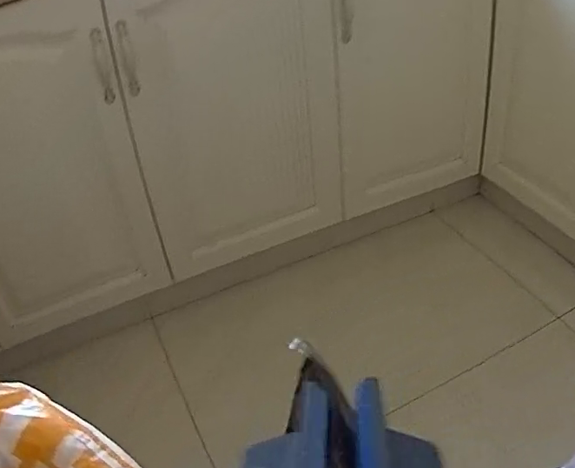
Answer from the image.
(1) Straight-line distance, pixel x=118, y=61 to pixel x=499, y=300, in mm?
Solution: 918 millimeters
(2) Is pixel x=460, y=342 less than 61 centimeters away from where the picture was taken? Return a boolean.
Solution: False
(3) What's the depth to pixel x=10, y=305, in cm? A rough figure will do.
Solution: 100 centimeters
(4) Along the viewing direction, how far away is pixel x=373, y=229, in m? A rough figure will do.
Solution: 1.33 meters
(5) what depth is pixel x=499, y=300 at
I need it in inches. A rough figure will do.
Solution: 44 inches
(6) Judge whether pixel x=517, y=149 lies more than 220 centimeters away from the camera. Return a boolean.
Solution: False
